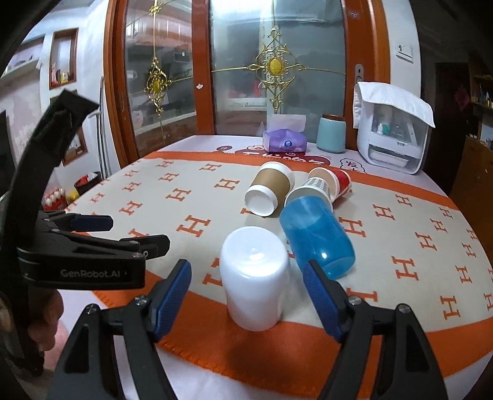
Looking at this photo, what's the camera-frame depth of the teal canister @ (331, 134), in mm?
579mm
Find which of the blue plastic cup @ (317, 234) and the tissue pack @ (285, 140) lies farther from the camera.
the tissue pack
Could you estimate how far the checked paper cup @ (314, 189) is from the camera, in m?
0.25m
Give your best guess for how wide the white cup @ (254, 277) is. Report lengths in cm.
5cm
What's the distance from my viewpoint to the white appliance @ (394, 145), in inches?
18in
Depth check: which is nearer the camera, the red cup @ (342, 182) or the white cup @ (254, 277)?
the white cup
